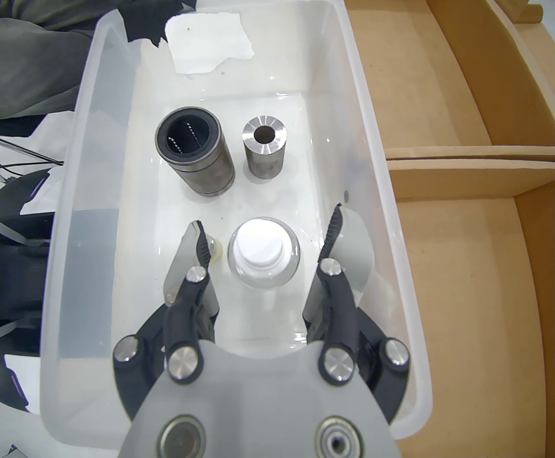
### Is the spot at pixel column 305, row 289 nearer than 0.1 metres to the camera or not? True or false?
False

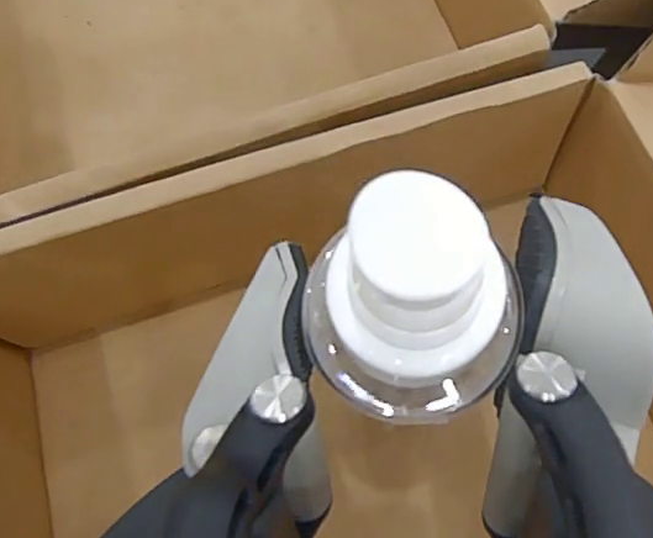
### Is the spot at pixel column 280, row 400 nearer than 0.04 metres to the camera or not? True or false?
False

